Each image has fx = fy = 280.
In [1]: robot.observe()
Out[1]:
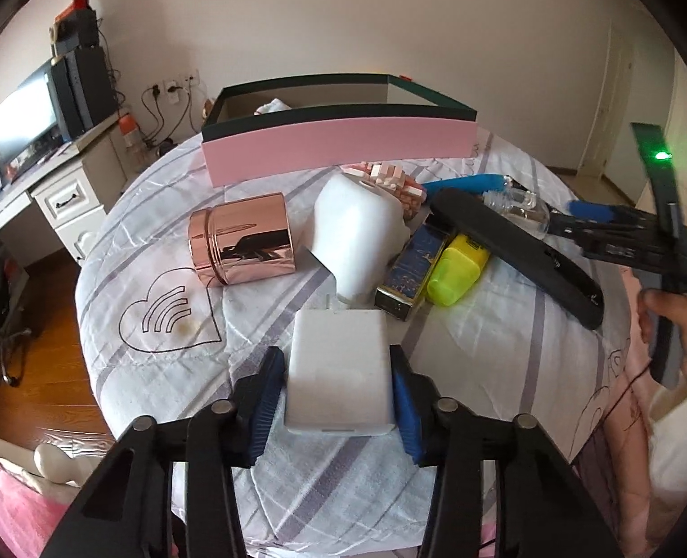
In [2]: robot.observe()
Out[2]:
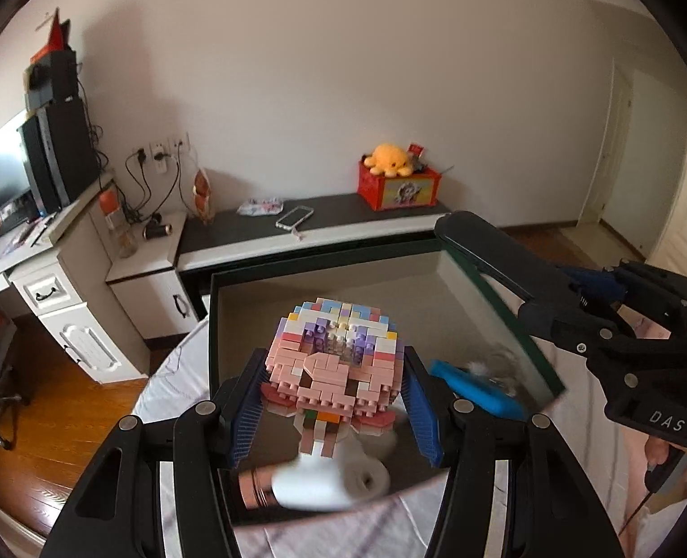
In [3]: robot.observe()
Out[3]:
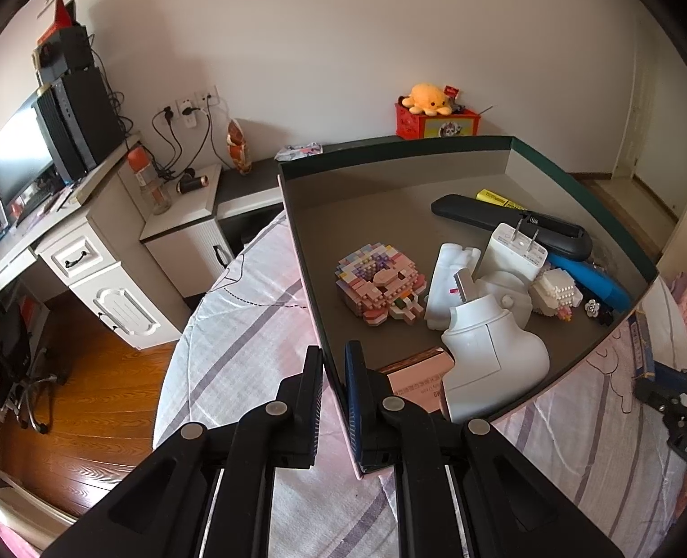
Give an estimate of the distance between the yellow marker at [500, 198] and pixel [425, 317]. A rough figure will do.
178 mm

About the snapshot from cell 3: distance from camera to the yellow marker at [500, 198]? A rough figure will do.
242 mm

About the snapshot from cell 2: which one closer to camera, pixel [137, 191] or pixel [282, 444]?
pixel [282, 444]

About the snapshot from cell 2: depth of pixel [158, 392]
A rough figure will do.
211 mm

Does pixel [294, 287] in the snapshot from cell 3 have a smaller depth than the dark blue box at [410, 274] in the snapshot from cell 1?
no

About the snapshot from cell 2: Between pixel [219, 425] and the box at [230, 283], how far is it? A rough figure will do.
217 mm

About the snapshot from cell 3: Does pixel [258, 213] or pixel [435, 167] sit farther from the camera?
pixel [258, 213]

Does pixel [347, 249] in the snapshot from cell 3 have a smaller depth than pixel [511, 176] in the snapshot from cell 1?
yes

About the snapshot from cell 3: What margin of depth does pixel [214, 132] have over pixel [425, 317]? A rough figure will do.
762 mm

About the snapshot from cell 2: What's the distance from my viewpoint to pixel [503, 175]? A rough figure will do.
1517 mm

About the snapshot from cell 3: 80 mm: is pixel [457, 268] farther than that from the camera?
yes

